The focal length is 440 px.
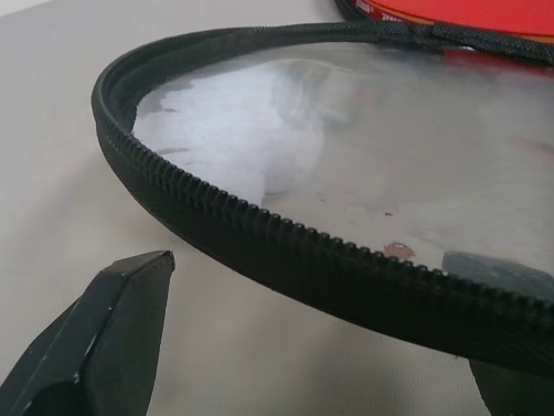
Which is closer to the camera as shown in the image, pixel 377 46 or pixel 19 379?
pixel 19 379

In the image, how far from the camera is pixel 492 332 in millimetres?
61

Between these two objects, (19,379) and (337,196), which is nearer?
(19,379)

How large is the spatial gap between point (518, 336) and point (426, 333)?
0.012 m

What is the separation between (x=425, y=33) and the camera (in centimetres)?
20.6

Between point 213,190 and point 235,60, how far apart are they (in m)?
0.123

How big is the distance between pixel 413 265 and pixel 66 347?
0.051 metres

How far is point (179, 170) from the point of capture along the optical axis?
7.4 cm

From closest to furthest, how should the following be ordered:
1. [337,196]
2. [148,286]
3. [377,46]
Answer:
[148,286] → [337,196] → [377,46]

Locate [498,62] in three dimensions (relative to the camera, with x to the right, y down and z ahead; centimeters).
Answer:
(9.8, -6.4, 19.4)

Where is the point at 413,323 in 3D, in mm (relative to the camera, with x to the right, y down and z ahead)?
(20, 17, 64)

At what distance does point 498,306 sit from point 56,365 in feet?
0.202

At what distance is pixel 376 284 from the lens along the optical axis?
2.44 inches

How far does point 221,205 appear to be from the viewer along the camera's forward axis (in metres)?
0.068

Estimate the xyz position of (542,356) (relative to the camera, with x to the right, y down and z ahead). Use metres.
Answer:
(0.038, 0.021, 0.061)

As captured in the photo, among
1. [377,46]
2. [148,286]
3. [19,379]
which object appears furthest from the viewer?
[377,46]

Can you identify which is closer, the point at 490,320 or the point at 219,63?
the point at 490,320

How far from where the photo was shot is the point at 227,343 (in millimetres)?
103

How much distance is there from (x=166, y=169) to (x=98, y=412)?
40mm

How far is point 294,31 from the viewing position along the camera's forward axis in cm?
19.7

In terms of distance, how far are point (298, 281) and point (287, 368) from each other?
43mm

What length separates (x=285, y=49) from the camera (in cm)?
19.3

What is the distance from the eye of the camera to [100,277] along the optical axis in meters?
0.074
